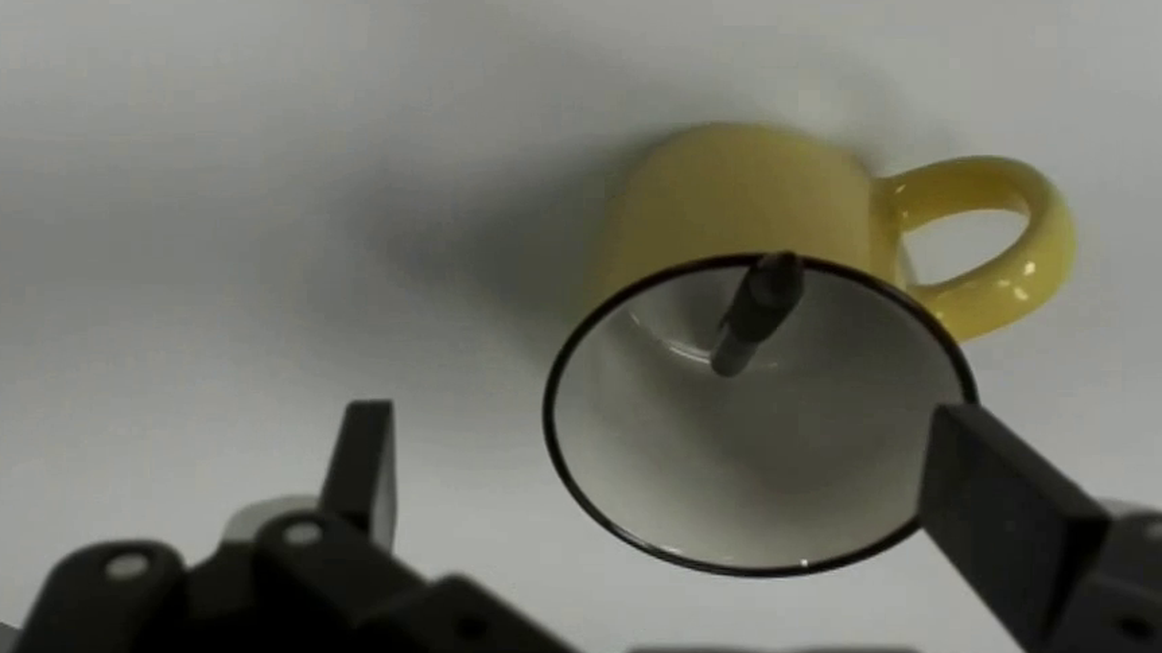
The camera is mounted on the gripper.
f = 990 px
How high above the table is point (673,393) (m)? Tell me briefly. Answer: Relative to the table, the height of point (673,393) is 0.027 m.
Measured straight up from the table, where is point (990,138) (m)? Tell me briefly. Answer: Measured up from the table, point (990,138) is at 0.000 m.
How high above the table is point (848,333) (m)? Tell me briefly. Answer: Point (848,333) is 0.028 m above the table.
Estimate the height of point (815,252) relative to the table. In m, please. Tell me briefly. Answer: Point (815,252) is 0.082 m above the table.
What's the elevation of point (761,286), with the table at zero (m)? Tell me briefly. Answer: Measured up from the table, point (761,286) is at 0.091 m.
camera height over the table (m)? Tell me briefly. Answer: The lens's height over the table is 0.267 m.
